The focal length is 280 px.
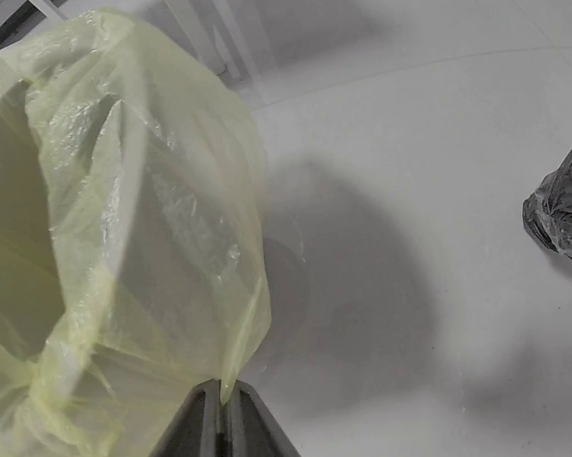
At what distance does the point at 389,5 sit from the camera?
37.9 cm

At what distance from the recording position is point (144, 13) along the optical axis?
52.6cm

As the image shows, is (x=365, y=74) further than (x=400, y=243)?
Yes

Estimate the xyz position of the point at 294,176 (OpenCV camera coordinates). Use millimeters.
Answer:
(11, -59, 326)

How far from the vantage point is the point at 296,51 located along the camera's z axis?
381 mm

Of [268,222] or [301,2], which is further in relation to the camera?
[301,2]

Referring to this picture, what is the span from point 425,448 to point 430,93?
1.252 ft

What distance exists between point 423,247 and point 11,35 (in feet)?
6.29

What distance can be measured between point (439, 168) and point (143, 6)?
741 mm

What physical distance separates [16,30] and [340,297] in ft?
6.07

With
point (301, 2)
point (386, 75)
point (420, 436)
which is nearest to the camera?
point (420, 436)

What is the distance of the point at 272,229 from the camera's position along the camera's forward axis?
1.027ft

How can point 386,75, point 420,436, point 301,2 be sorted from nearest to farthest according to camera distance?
point 420,436
point 386,75
point 301,2

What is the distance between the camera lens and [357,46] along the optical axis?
36.4 centimetres

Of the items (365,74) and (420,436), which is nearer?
(420,436)

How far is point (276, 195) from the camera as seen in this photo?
1.062 feet

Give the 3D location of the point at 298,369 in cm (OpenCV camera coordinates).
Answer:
(1.6, 13.8, 26.7)

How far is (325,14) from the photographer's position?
15.56 inches

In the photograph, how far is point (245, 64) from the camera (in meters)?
0.39

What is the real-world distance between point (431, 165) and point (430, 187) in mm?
26

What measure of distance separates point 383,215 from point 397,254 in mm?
42

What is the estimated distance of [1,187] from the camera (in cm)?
13.2

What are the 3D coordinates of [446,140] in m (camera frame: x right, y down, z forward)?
(0.184, -0.097, 0.304)
